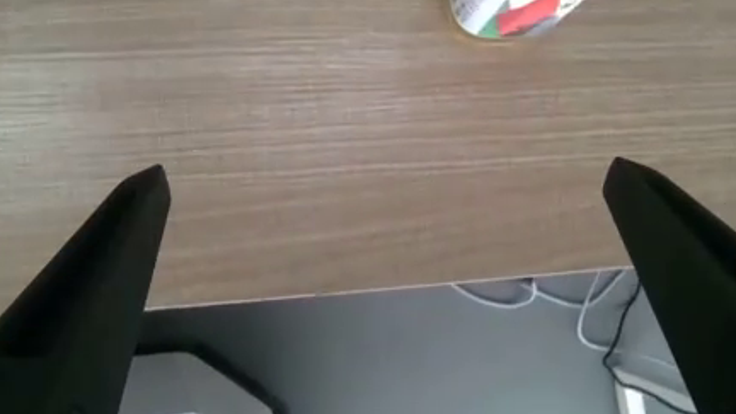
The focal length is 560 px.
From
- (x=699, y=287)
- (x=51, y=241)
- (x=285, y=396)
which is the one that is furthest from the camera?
(x=285, y=396)

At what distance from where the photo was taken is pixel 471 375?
1.02 m

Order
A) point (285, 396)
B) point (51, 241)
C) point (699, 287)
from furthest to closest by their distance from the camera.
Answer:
1. point (285, 396)
2. point (51, 241)
3. point (699, 287)

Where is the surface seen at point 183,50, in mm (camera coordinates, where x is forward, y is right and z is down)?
(292, -98, -83)

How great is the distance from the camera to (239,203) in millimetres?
288

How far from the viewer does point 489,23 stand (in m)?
0.28

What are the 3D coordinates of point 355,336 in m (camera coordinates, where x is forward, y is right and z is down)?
(1.007, -0.024, 0.233)

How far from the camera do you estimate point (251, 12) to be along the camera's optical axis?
0.30 meters

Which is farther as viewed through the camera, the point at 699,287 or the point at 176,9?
the point at 176,9

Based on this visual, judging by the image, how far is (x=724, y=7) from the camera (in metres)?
0.34

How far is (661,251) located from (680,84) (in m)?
0.27

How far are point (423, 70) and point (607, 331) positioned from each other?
2.997 ft

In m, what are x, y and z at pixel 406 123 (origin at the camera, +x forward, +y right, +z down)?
(0.304, 0.020, -0.045)

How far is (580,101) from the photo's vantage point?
0.32m

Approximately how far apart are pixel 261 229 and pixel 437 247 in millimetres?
93

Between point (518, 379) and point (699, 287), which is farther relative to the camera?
point (518, 379)

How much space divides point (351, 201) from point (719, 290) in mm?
216

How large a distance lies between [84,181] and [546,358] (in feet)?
3.09

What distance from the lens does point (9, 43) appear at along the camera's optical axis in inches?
11.10

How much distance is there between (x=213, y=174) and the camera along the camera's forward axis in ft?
0.94

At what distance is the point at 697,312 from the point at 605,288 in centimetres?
106.5

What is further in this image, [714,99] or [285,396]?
[285,396]

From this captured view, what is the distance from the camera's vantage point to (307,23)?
0.30 m
